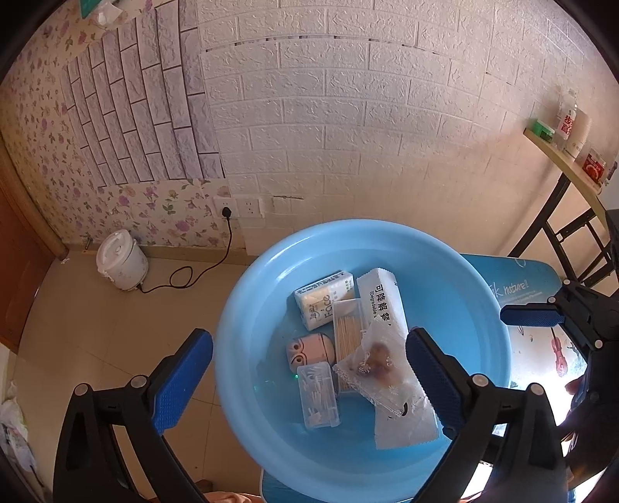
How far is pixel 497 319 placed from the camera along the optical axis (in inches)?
6.47

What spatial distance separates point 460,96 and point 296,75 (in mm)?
399

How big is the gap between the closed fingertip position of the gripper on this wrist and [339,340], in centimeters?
8.3

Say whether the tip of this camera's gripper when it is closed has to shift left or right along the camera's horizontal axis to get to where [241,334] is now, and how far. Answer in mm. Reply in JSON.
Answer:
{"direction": "left", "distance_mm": 54}

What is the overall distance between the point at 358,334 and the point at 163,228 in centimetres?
96.9

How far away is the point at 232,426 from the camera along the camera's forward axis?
0.122 metres

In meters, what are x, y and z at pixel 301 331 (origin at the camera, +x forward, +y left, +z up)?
(0.251, 0.007, -0.076)

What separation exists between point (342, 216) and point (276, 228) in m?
0.233

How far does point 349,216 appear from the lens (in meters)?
0.752

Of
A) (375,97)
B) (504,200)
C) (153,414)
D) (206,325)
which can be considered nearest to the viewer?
(153,414)

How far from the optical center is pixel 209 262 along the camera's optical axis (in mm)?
1012

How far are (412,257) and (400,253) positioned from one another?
0.046 ft

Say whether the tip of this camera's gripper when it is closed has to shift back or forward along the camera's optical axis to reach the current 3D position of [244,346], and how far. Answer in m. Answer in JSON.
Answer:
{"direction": "forward", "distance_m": 0.047}

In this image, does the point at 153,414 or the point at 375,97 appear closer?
the point at 153,414

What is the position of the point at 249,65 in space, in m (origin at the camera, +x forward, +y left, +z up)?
(0.398, 0.136, 0.452)

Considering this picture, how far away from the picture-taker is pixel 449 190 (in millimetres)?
614

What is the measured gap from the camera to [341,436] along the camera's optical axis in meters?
0.186

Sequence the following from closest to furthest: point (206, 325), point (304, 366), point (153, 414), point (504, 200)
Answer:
point (153, 414) → point (304, 366) → point (504, 200) → point (206, 325)

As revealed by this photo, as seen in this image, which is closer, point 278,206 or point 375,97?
point 375,97

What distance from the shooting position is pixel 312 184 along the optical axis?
26.29 inches

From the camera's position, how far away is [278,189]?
692mm

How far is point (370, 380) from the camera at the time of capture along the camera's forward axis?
161 millimetres

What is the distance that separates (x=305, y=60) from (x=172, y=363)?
0.578m

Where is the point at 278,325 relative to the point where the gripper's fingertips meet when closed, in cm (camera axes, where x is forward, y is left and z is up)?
(10.5, 3.1, -3.0)

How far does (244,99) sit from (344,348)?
0.579 m

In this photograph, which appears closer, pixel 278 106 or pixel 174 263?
pixel 278 106

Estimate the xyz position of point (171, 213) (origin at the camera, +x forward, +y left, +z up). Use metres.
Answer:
(0.806, 0.533, 0.187)
